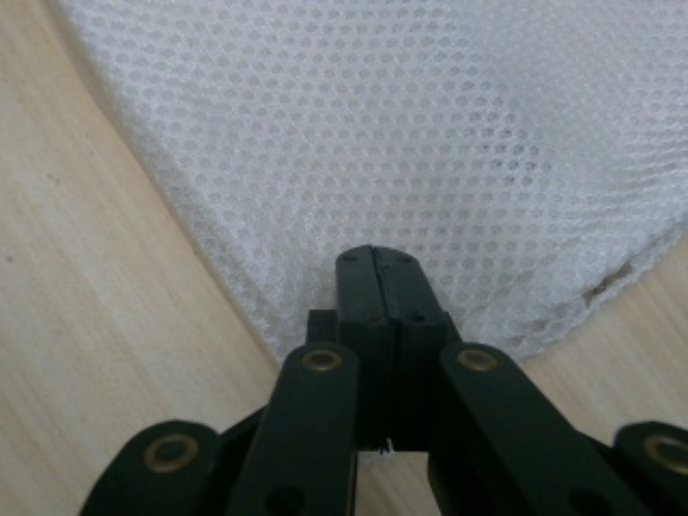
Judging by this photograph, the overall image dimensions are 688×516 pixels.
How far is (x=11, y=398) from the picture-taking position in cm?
10.4

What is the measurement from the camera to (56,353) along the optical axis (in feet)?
0.349

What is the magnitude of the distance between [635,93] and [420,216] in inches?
2.66

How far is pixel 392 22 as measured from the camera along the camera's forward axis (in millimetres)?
116

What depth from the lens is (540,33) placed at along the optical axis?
4.87 inches

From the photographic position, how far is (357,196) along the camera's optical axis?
0.354ft

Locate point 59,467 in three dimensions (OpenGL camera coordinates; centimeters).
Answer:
(-6.4, -4.7, -10.3)

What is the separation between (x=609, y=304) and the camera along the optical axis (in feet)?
0.395

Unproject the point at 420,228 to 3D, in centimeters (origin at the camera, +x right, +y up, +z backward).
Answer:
(1.7, 0.7, -10.8)

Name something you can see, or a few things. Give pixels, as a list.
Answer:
- mesh [480,140]

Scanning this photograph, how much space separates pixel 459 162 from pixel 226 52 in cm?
6.1

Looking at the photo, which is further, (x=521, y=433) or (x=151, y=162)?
(x=151, y=162)

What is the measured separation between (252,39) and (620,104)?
0.308ft

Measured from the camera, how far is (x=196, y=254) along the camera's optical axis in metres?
0.113

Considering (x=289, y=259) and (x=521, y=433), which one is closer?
(x=521, y=433)

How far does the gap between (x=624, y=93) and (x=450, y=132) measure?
5.0 cm

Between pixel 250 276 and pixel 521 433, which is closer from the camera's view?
pixel 521 433

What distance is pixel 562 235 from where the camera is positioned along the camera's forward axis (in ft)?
0.360
